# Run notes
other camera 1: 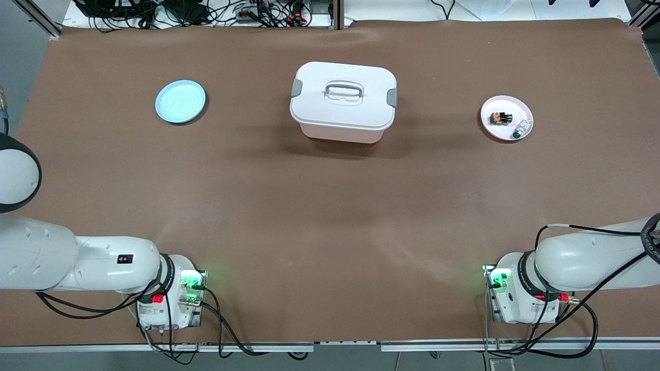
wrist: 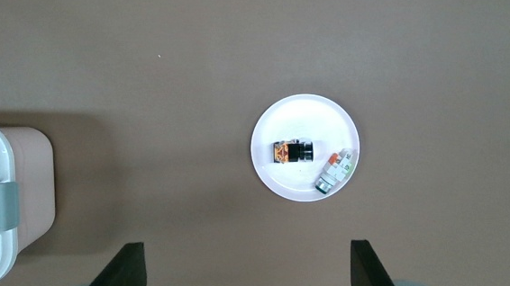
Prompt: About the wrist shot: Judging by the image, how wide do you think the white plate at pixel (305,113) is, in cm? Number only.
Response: 18.6

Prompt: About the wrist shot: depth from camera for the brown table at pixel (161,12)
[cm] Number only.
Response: 60.1

